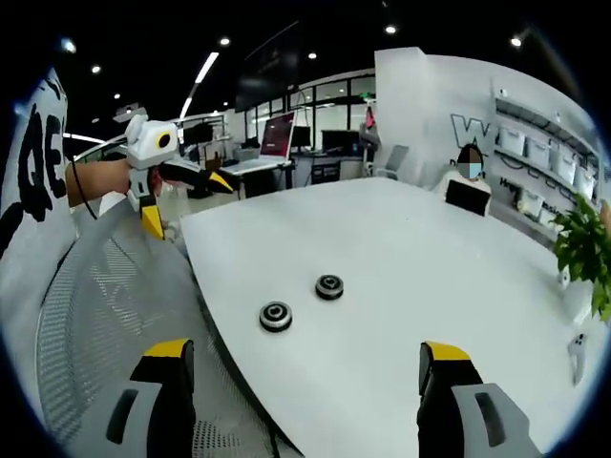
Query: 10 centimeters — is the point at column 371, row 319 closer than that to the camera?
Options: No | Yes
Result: No
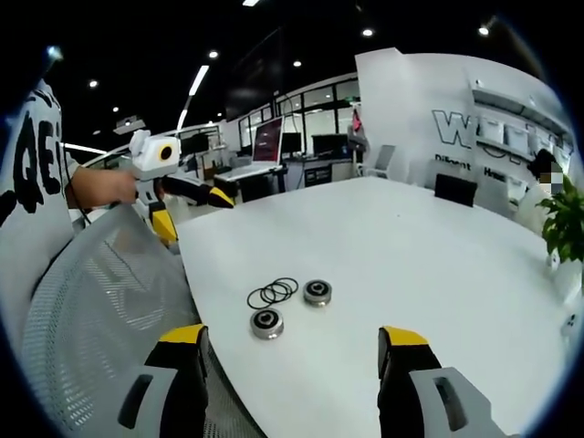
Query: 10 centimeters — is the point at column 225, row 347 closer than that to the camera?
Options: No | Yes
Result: No
